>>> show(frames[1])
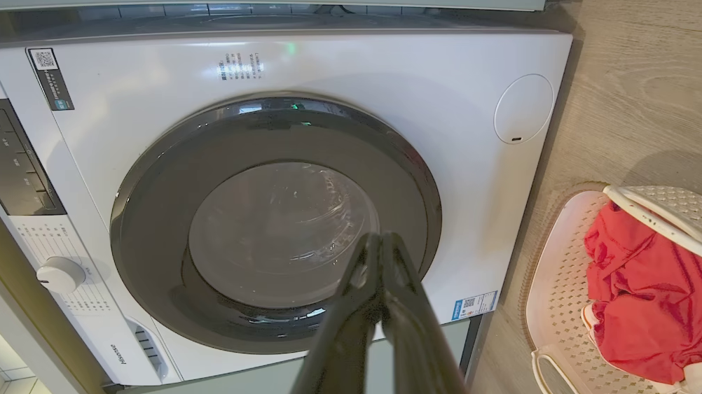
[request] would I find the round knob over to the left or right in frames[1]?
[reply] left
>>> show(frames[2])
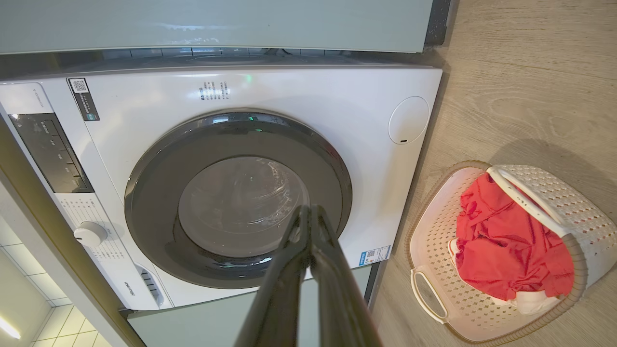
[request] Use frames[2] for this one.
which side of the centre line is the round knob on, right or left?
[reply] left
